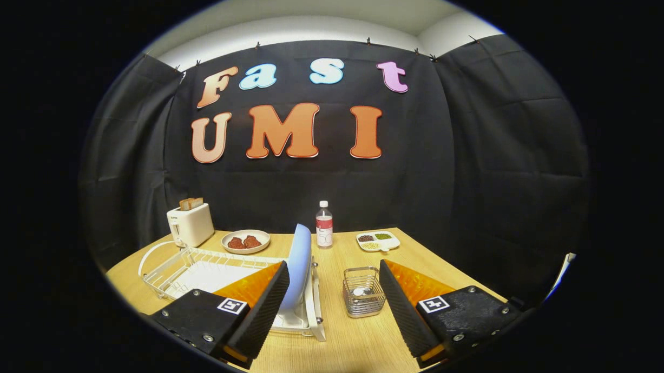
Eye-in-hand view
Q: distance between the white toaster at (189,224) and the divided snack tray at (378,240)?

Approx. 70.7 cm.

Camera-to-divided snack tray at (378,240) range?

Approx. 61.2 cm.

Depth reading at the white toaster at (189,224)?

Approx. 47.5 cm.

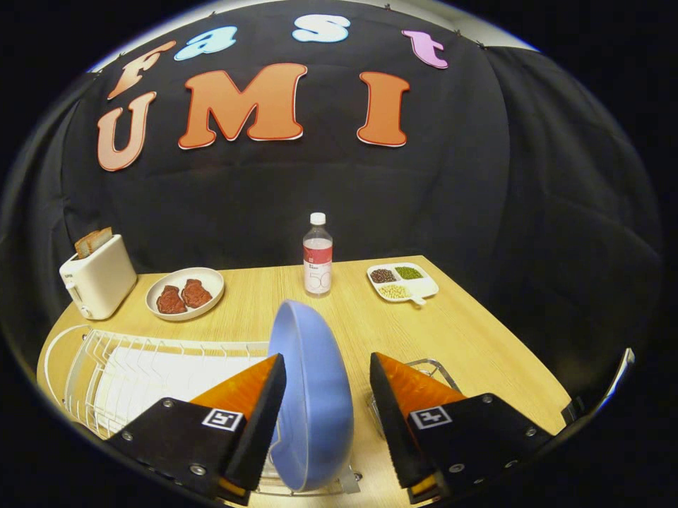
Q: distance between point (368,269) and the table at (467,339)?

Approx. 31.7 cm.

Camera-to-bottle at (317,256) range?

Approx. 44.7 cm.

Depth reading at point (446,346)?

Approx. 33.8 cm.

